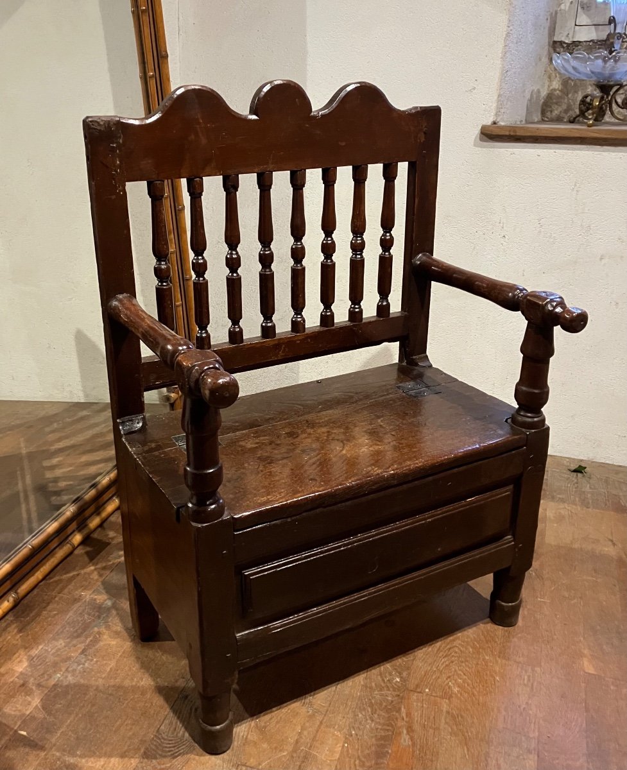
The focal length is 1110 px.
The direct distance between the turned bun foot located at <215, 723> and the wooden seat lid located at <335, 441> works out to 62 centimetres.
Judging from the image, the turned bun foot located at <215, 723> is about 12 centimetres long.
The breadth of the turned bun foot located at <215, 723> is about 7 centimetres.
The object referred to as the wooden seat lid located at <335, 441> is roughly 77 centimetres long.
